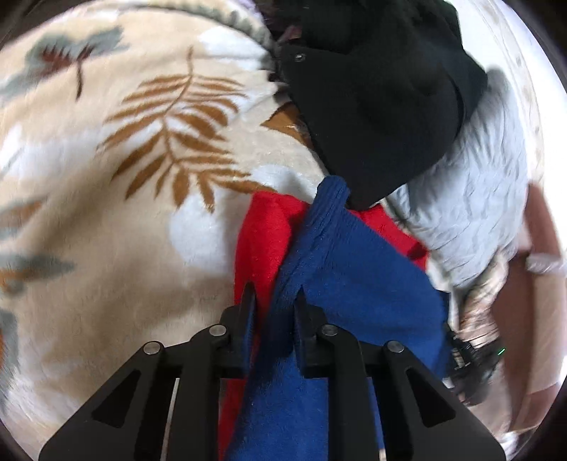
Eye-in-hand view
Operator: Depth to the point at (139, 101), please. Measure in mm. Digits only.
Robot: 115
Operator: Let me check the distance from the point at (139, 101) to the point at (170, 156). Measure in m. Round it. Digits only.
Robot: 0.06
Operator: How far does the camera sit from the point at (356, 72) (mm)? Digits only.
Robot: 158
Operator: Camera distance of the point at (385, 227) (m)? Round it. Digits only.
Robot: 0.22
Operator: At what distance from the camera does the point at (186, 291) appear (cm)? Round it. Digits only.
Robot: 11
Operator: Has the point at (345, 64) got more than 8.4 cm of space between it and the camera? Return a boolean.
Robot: True
